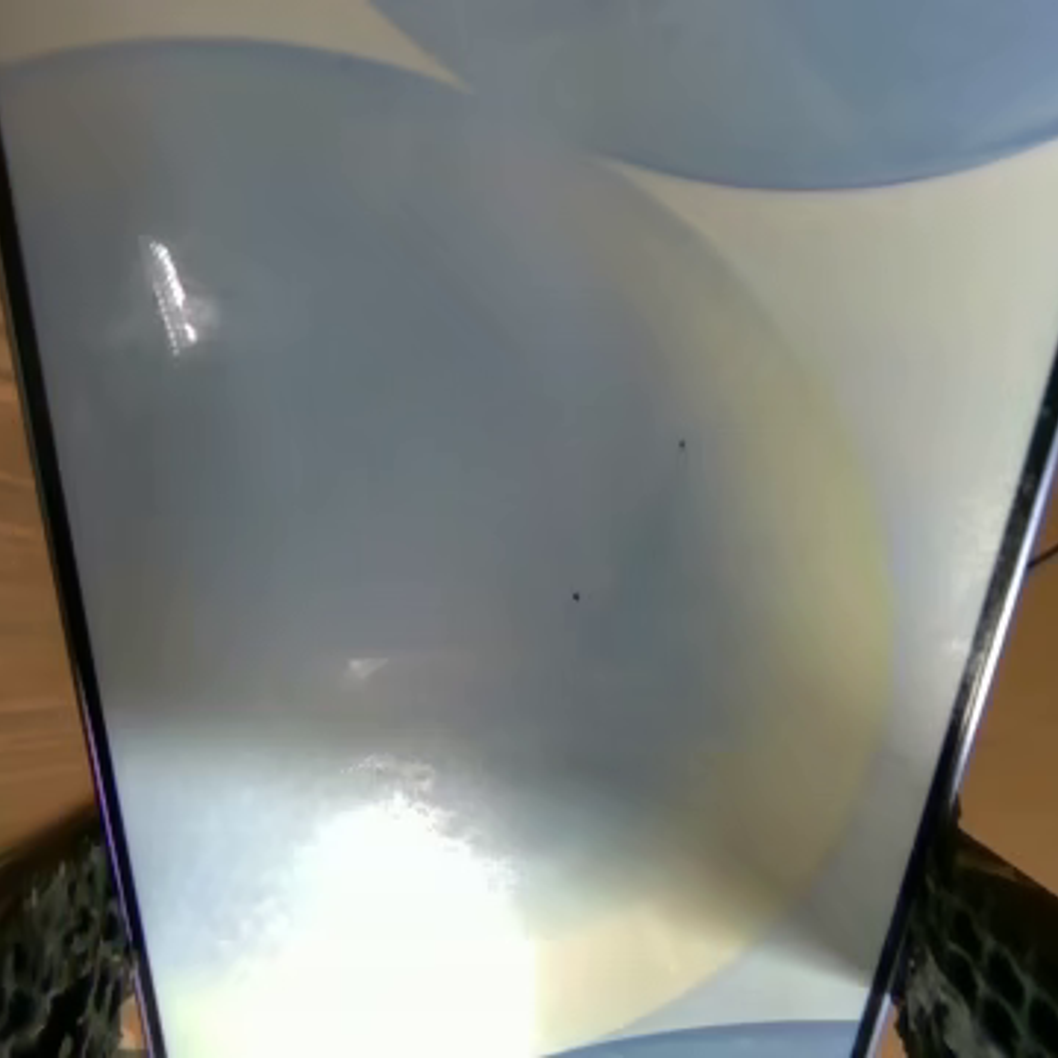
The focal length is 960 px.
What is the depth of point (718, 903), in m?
0.09
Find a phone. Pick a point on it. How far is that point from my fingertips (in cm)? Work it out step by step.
Where the fingertips would meet: at (522, 868), depth ≈ 9.5 cm
Phone: at (551, 307), depth ≈ 6.6 cm
Ahead = object depth - fingertip depth = 6.6 - 9.5 = -2.9 cm
Right of the fingertips ≈ 0.2 cm
Down from the fingertips ≈ -4.9 cm
Distance = √(ahead² + right² + down²) = √((-2.9)² + 0.2² + (-4.9)²) = 5.7 cm
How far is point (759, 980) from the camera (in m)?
0.09
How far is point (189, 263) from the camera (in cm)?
6.4
